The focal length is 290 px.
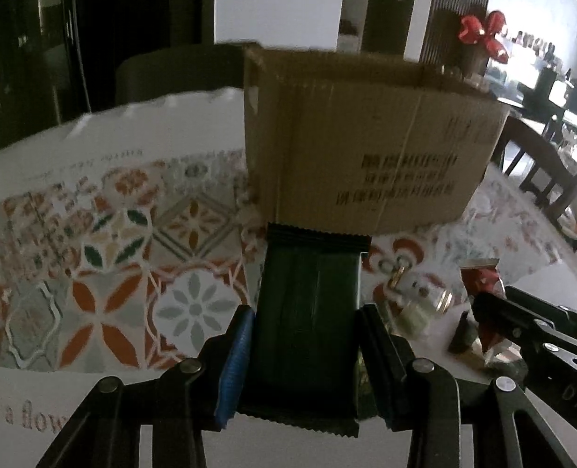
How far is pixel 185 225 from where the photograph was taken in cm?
28.1

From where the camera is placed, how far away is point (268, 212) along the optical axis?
0.783 ft

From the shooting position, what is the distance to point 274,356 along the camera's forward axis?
0.11 meters

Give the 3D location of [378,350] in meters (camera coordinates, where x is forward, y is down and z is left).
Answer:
(0.090, 0.040, -0.031)

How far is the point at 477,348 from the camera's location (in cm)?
18.2

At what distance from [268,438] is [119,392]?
126 millimetres

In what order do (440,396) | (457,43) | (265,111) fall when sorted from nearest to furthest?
(440,396) < (265,111) < (457,43)

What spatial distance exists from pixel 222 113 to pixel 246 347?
0.47 m

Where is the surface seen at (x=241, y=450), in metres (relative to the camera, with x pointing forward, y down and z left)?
(0.143, 0.138, 0.032)

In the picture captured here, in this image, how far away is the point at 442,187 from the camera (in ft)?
0.82

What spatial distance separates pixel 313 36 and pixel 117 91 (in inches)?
40.38

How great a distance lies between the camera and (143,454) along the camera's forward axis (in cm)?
13.2

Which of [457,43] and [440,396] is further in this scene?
[457,43]

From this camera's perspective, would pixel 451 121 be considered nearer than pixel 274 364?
No

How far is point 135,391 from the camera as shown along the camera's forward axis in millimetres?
70

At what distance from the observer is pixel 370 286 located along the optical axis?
0.784ft

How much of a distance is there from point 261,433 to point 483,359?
0.586 ft

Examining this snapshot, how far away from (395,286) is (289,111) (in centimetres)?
16.9

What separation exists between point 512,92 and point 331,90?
3592mm

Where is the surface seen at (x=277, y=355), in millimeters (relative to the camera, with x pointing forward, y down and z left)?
(108, 49, 5)

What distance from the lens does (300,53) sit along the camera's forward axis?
0.26 metres

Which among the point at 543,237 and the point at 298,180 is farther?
the point at 543,237

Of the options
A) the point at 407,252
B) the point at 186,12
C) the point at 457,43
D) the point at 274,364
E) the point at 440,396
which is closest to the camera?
the point at 440,396
